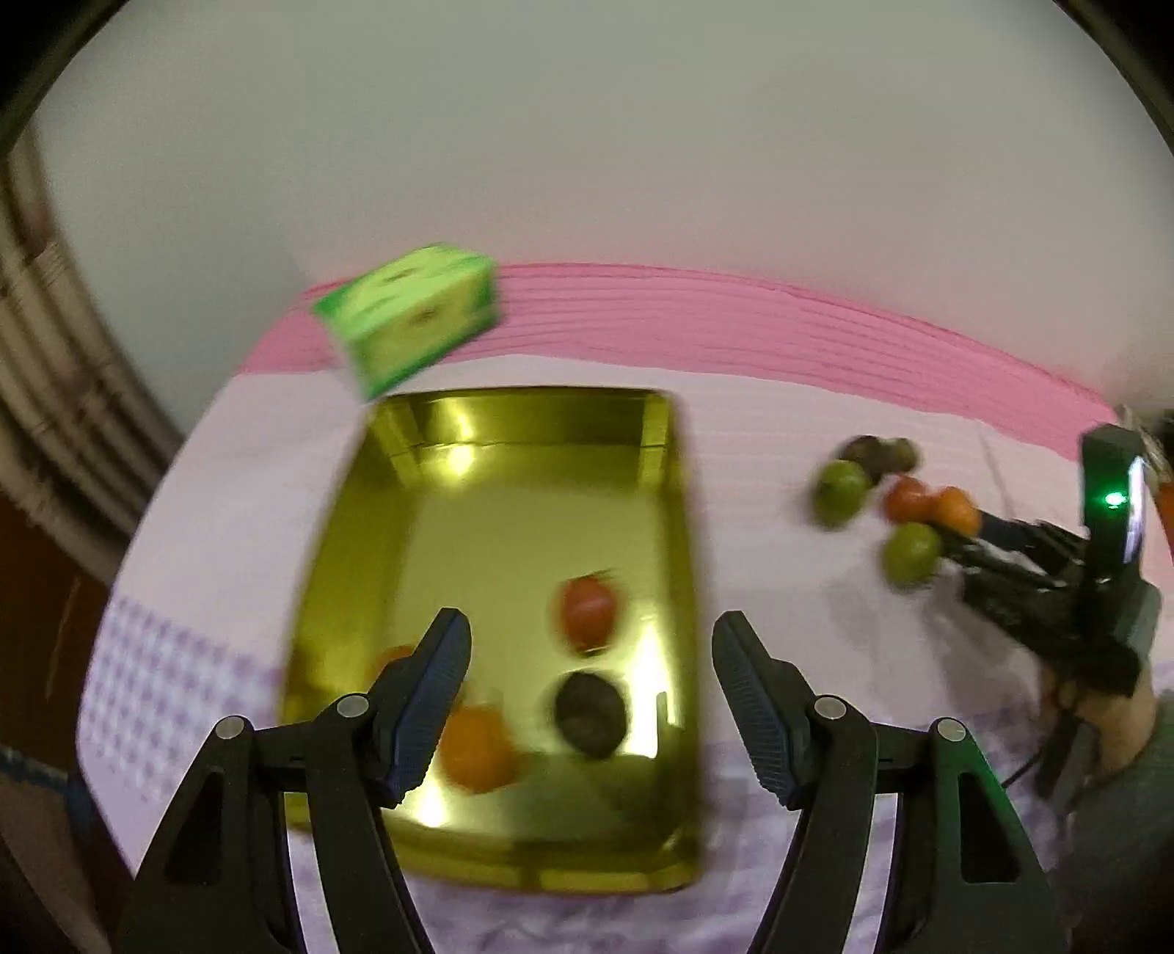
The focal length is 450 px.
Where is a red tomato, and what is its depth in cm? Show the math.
Position in the image: (588, 613)
Edge pixels: (556, 614), (619, 614)
Size in pixels = 619 - 556 = 63 px
True size ≈ 2.8 cm
Distance from the camera = focal length × true size / size in pixels = 450 × 2.8 / 63 = 20.0 cm
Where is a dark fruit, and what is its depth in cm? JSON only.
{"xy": [591, 714], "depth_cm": 16.6}
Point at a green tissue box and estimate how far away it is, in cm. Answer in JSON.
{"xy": [412, 323], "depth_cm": 29.5}
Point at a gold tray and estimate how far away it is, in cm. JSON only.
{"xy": [683, 551], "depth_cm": 20.0}
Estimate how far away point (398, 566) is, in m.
0.23
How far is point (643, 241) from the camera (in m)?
0.38
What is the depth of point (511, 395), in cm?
24.4
